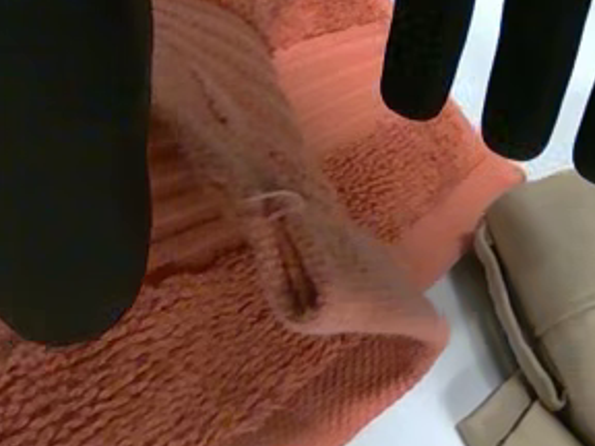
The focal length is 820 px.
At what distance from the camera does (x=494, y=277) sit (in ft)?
0.711

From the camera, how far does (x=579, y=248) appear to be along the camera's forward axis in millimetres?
201

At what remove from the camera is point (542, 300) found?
202 mm

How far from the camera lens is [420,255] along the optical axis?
8.43 inches

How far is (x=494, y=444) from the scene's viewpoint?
19.8cm

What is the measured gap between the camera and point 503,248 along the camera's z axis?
0.693 ft

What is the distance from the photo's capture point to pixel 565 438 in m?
0.196

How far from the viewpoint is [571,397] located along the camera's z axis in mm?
197
